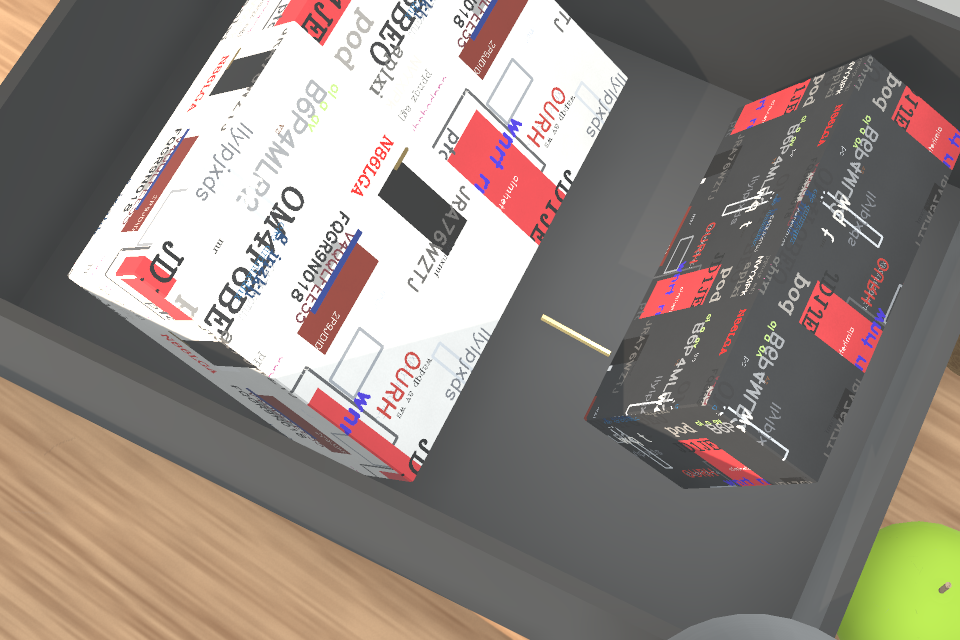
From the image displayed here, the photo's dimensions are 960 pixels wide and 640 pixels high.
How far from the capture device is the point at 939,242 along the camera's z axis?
757 mm

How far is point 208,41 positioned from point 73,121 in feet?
0.358

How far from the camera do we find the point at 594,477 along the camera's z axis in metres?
0.713

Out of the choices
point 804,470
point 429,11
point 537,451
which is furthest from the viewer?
point 537,451

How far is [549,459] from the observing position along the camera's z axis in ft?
2.348

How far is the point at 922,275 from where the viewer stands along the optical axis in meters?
0.751

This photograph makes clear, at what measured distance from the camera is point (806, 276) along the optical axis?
636 millimetres

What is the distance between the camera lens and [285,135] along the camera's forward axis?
62.5 centimetres

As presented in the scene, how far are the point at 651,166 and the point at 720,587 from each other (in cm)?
21.2

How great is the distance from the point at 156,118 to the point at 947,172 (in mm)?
383

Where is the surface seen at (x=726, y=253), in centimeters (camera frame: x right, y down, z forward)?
(10.6, -2.9, 66.9)

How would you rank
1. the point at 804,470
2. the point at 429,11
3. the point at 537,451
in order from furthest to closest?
the point at 537,451, the point at 429,11, the point at 804,470

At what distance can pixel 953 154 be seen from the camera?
681 mm

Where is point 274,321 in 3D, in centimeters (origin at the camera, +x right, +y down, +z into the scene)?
(-8.2, 0.1, 62.2)

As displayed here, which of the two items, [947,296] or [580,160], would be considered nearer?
[947,296]

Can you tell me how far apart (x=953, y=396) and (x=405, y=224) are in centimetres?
27.4

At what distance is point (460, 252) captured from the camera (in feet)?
2.228

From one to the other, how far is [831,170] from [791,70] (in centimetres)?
11.5

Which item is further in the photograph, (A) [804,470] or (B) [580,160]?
(B) [580,160]

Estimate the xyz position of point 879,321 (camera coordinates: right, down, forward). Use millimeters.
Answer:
(167, 1, 651)

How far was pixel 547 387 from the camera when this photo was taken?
2.392 feet

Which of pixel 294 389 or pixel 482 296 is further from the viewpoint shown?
pixel 482 296

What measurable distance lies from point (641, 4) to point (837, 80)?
0.122 m
